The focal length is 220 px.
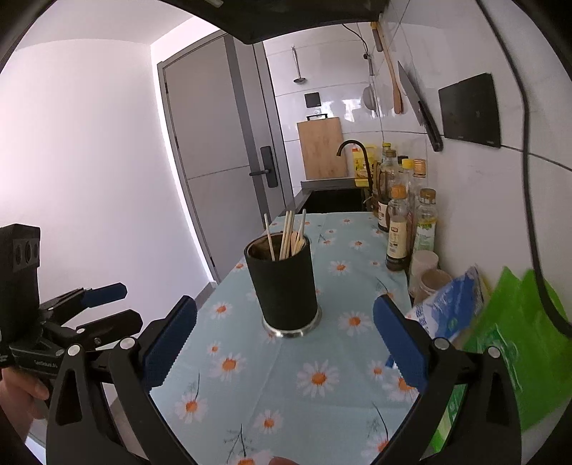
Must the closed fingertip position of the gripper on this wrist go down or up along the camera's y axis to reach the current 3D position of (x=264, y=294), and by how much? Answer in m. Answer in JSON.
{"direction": "down", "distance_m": 0.056}

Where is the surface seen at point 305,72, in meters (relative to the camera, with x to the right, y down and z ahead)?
(0.127, -0.974, 1.025)

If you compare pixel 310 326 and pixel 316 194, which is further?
pixel 316 194

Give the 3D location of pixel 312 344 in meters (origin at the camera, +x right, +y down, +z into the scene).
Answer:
(0.051, 0.187, 0.350)

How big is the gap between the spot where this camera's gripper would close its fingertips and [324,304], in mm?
335

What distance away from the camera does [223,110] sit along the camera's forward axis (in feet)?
4.241

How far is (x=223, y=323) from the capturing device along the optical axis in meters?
0.433

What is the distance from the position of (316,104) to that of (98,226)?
1.540m

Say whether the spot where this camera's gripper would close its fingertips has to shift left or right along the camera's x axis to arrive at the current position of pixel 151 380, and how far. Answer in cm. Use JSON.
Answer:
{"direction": "left", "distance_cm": 5.1}

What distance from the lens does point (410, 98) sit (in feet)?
1.309

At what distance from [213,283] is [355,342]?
76.07 inches

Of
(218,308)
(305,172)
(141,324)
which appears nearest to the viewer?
(141,324)

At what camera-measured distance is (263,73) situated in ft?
3.602

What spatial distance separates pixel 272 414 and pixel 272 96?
1.456 meters

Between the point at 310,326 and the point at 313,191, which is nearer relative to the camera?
the point at 310,326

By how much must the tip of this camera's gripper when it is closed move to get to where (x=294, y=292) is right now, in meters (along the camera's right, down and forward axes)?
(0.015, 0.050, 0.211)

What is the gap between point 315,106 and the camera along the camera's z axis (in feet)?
3.668

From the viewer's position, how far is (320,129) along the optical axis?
1.159 meters

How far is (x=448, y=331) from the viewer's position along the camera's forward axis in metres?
0.193

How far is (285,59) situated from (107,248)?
5.348 ft

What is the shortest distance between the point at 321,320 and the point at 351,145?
106.9 centimetres

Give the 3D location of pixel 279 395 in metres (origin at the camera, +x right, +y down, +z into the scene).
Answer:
(-0.006, 0.236, 0.268)

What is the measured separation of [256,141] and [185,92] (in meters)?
0.730

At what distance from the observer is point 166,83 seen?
126.0 centimetres

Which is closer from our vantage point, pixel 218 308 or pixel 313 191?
pixel 218 308

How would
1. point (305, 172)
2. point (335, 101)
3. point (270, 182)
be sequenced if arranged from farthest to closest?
1. point (270, 182)
2. point (305, 172)
3. point (335, 101)

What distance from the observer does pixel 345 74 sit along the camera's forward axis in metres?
0.965
